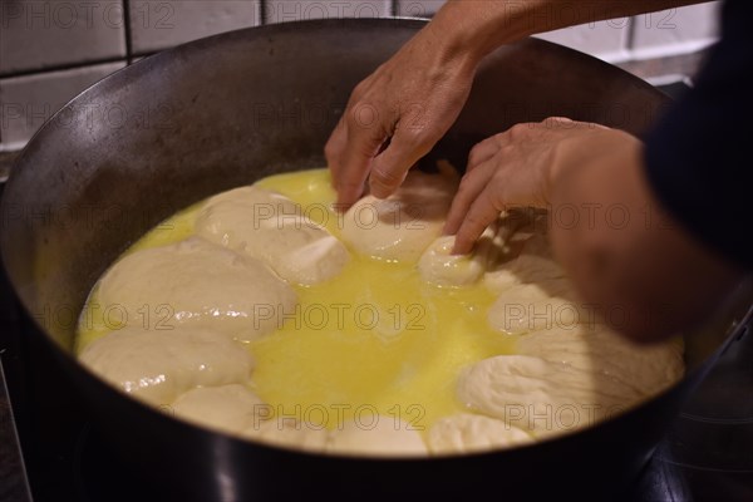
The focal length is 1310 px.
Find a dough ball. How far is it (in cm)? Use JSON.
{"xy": [196, 290], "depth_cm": 80.4}
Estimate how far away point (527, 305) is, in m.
0.806
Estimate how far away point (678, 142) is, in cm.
54.1
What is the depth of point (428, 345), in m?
0.804
